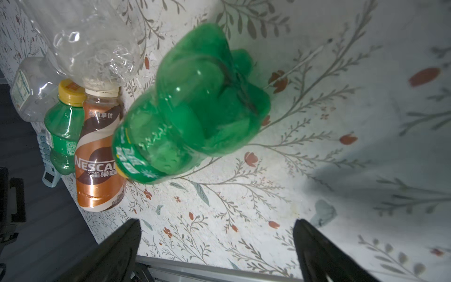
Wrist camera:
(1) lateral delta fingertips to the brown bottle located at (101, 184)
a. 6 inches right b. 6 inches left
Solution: b
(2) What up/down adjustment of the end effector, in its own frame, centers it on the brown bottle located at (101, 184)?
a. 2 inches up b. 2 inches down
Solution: b
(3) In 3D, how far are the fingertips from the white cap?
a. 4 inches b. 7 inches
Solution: b
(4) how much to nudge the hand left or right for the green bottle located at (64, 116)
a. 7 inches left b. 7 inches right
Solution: a
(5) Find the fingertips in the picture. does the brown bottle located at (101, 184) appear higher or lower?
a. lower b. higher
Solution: b
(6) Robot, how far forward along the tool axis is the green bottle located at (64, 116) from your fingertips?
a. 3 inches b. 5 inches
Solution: b
